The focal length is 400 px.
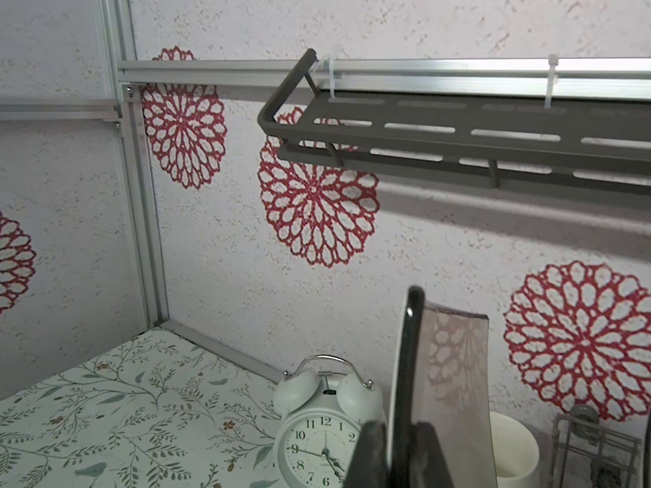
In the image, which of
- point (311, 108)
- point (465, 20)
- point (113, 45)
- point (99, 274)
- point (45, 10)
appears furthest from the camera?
point (99, 274)

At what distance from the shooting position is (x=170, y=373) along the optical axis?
670 mm

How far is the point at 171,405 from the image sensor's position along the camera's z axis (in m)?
0.607

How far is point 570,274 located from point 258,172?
43.9cm

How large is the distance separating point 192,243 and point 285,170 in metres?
0.266

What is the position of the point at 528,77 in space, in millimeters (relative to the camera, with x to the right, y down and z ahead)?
(178, -137, 316)

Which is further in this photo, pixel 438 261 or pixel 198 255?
pixel 198 255

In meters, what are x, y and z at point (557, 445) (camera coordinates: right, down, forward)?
(0.251, 0.204, 0.399)

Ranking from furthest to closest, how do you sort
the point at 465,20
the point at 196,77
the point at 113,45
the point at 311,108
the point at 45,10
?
the point at 113,45, the point at 45,10, the point at 196,77, the point at 311,108, the point at 465,20

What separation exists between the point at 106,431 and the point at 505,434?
489 millimetres

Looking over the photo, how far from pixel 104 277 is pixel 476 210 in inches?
26.30

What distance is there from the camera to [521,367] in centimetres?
43.0

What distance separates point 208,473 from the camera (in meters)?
0.496

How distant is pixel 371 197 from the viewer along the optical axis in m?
0.499

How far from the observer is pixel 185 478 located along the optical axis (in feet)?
1.616

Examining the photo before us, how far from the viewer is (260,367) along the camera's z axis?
69.2 cm

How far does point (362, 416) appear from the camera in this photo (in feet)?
1.278

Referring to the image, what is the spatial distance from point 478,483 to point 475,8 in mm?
385

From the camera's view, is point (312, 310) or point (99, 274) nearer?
point (312, 310)

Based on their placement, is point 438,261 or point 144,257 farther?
point 144,257

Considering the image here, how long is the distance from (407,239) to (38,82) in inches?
23.15

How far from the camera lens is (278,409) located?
418 mm

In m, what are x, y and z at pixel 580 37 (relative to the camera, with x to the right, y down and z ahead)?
(0.225, -0.171, 0.308)
